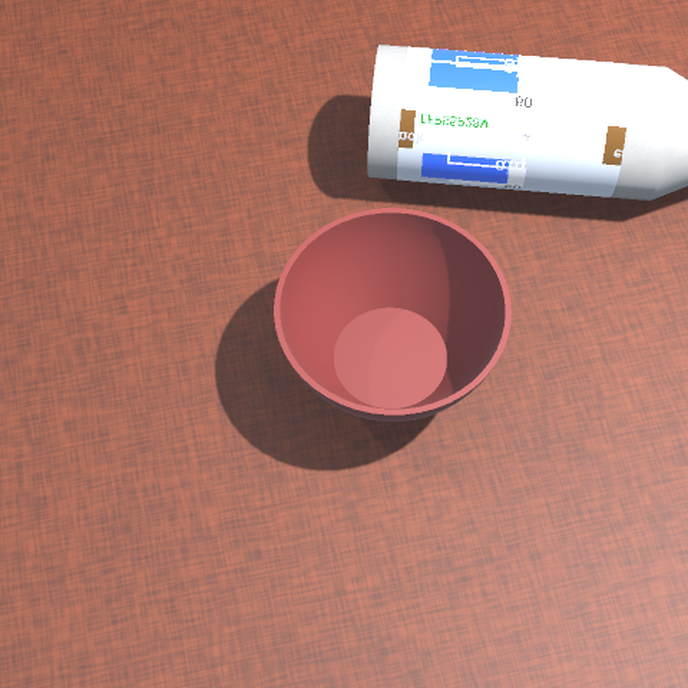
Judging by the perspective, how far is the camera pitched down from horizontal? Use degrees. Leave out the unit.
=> 62
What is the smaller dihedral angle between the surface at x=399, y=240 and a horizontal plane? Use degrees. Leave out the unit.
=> 68
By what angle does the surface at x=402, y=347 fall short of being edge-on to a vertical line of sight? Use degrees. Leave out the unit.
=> 90
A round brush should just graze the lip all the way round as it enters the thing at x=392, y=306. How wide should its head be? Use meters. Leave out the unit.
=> 0.102
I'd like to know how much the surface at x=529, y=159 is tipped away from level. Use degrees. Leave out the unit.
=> 69
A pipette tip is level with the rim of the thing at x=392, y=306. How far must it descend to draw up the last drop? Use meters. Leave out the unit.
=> 0.050
